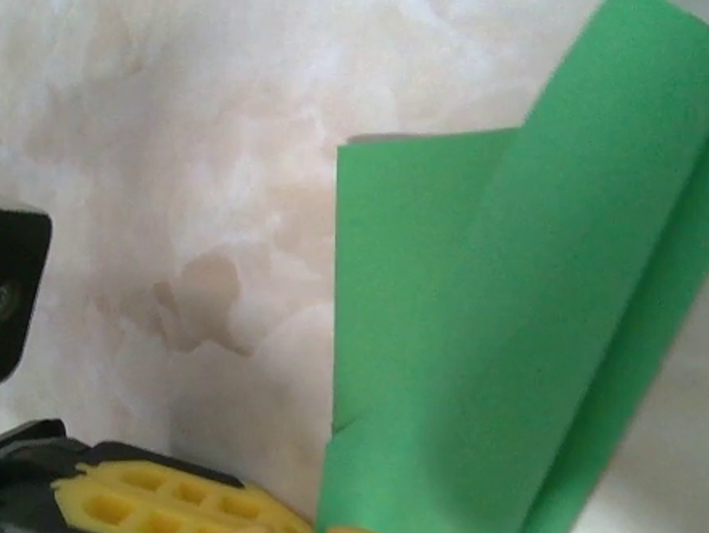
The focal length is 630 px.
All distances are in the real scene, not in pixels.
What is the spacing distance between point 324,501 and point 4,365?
8.2 cm

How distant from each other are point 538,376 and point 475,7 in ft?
0.218

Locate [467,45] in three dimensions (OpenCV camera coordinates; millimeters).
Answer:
(20, -40, 120)

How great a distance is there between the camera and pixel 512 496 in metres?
0.109

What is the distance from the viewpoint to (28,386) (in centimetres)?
24.6

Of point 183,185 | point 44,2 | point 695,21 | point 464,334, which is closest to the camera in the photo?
point 695,21

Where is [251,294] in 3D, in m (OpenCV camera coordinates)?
(-0.026, 0.007, 0.158)

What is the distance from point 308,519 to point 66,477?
0.057 meters

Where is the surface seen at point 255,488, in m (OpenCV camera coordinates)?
(-0.025, 0.055, 0.152)

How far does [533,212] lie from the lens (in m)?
0.108

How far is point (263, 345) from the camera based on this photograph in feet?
0.508

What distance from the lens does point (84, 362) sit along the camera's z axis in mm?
214

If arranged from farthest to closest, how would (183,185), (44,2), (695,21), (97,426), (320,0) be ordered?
(44,2) > (97,426) > (183,185) > (320,0) > (695,21)

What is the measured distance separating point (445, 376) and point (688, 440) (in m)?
0.040

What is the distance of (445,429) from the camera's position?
11.8cm

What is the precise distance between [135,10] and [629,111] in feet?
0.495

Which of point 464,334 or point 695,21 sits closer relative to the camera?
point 695,21

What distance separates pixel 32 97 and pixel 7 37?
3.6 cm

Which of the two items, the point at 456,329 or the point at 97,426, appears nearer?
the point at 456,329

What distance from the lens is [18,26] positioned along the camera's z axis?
0.805 feet

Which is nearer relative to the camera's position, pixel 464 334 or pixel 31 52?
pixel 464 334

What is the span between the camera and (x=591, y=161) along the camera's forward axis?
10.2cm

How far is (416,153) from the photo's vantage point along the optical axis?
0.416 feet
